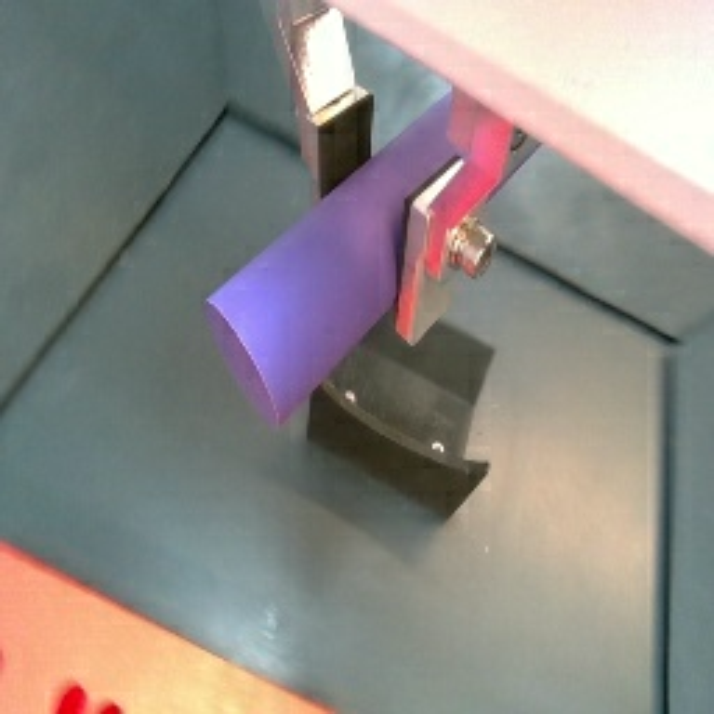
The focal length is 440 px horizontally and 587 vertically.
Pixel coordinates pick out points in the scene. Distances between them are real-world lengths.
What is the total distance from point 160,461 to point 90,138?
216 mm

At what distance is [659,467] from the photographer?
0.374m

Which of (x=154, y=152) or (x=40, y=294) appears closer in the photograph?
(x=40, y=294)

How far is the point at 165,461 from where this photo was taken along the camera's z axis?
0.322m

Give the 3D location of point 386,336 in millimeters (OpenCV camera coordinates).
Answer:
(32, -15, 372)

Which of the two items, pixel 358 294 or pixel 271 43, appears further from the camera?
pixel 271 43

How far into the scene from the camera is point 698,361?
0.401m

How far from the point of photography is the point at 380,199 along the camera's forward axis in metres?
0.142

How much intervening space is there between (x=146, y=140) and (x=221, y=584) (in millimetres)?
305

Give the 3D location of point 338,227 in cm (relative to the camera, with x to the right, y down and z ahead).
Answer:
(-0.3, -3.1, 13.5)

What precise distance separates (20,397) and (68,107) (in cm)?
17.9

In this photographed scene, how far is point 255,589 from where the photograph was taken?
0.297 meters

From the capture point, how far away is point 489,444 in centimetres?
36.2

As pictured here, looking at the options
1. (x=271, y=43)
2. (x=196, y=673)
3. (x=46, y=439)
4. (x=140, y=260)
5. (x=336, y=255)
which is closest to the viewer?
(x=336, y=255)

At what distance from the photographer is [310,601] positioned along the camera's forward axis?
298mm

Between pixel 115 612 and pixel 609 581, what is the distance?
340mm

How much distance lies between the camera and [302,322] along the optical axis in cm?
12.6

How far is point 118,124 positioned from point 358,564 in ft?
1.139

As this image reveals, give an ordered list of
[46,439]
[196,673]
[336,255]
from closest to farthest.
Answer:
[336,255] → [196,673] → [46,439]

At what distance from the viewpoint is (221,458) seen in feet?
1.079

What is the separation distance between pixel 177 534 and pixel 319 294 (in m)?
0.233

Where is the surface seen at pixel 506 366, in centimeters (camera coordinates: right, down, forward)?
(14.3, 0.5, 39.5)
